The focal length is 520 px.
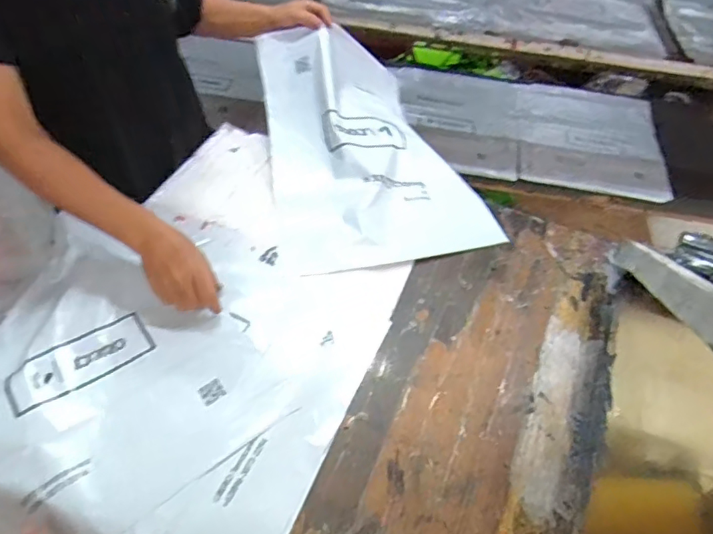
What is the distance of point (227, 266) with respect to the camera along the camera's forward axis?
0.82m

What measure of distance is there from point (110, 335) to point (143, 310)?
56mm

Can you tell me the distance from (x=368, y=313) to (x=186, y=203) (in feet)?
1.32

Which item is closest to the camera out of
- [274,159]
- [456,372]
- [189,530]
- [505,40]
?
[189,530]

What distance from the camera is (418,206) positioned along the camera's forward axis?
36.94 inches

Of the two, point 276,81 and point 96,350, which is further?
point 276,81

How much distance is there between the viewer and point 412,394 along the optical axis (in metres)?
0.71

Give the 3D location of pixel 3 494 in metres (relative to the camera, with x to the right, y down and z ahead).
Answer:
(-0.413, 0.267, 0.604)

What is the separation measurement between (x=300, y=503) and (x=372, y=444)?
115mm

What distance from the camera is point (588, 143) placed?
5.364 ft

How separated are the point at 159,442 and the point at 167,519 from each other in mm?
92

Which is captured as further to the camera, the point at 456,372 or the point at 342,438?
the point at 456,372

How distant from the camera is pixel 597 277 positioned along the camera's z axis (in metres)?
0.87

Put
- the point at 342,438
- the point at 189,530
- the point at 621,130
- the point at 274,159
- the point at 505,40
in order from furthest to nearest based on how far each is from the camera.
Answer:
the point at 621,130
the point at 505,40
the point at 274,159
the point at 342,438
the point at 189,530

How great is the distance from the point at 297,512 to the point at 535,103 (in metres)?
1.66

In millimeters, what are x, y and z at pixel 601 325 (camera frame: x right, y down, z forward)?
(380, 90, 798)

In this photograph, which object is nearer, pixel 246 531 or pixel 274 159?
pixel 246 531

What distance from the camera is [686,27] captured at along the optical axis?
1.35 m

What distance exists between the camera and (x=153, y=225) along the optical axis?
70.6 centimetres

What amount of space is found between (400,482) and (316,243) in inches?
15.51

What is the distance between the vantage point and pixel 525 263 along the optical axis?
0.87 metres

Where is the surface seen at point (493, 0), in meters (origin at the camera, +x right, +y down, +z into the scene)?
(0.371, -0.724, 1.401)

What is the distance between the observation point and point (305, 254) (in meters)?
0.84
